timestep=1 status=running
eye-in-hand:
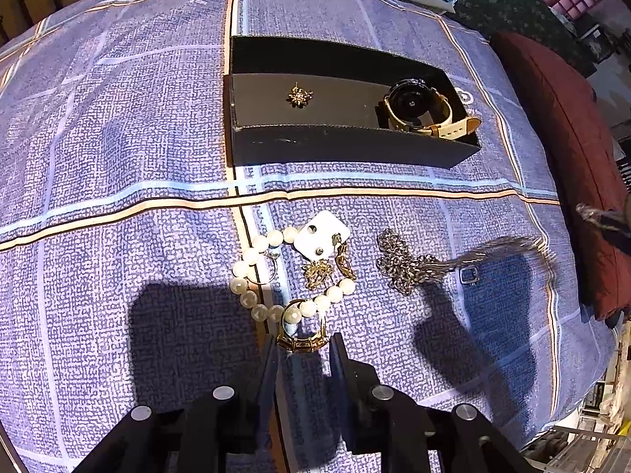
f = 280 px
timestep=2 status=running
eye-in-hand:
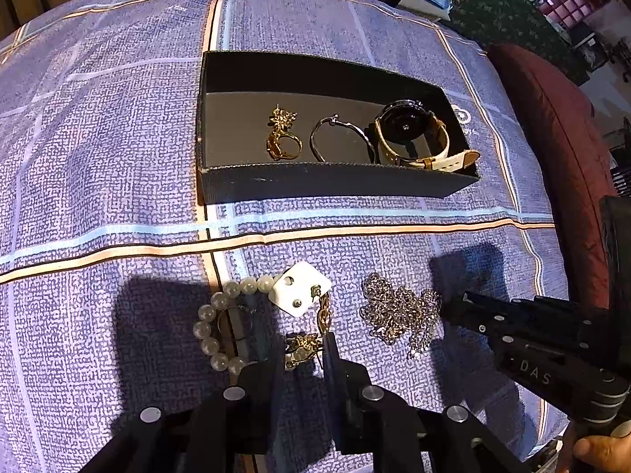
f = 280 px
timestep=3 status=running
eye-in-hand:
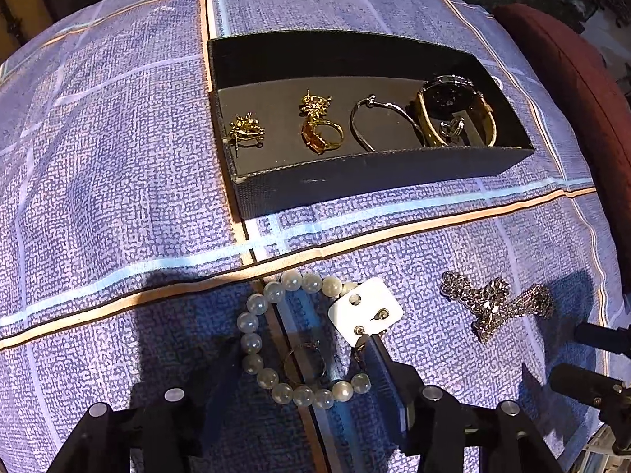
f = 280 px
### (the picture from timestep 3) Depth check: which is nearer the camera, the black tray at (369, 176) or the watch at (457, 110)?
The black tray

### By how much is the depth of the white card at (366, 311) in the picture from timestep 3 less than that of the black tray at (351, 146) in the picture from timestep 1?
55 mm

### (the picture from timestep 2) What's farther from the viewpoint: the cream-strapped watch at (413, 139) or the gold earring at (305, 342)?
The cream-strapped watch

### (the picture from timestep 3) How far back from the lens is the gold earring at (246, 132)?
~138 mm

